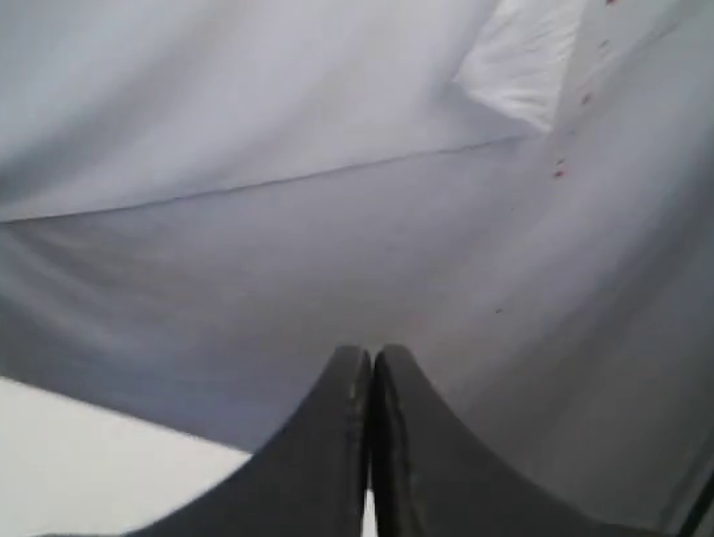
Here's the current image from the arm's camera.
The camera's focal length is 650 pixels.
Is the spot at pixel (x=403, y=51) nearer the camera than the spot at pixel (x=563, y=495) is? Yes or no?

Yes

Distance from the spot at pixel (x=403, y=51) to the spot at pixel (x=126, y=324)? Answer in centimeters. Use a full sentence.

From the spot at pixel (x=126, y=324) to the spot at pixel (x=403, y=51) it is 69.0 cm.

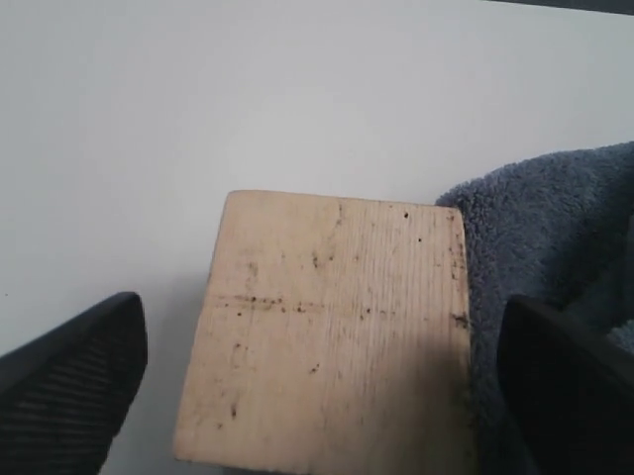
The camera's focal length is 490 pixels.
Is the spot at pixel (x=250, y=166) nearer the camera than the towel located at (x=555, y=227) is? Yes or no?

No

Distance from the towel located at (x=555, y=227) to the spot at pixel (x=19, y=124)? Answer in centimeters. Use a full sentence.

From the spot at pixel (x=19, y=124) to the towel located at (x=555, y=227) it is 25.6 cm.

